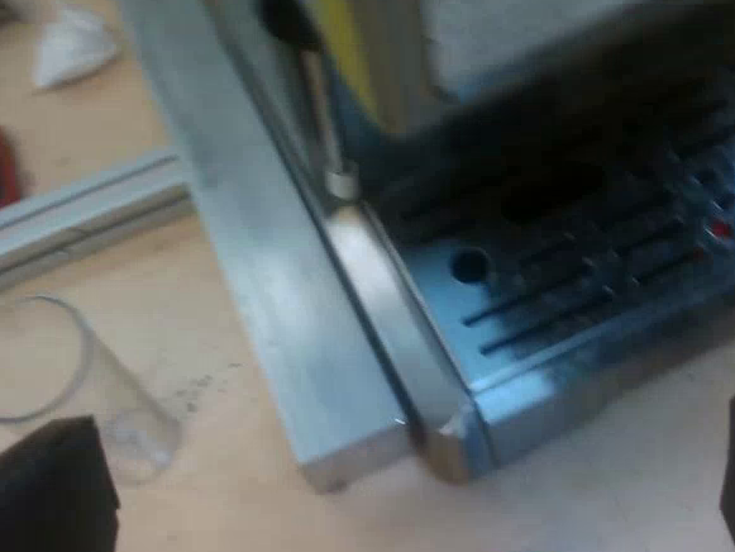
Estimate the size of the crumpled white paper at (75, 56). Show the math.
Actual size ≈ 5.4 cm
Edge pixels: (66, 84), (91, 10)
Size in pixels = √((91 − 66)² + (84 − 10)²) = 78 px
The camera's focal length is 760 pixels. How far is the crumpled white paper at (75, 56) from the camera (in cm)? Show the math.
Distance from the camera = focal length × actual size ÷ size in pixels = 760 × 5.4 ÷ 78 = 52.6 cm
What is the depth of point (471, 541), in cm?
35.3
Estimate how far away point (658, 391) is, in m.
0.38
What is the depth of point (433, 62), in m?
0.17
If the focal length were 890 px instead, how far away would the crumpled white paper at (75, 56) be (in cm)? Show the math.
Distance from the camera = focal length × actual size ÷ size in pixels = 890 × 5.4 ÷ 78 = 61.6 cm
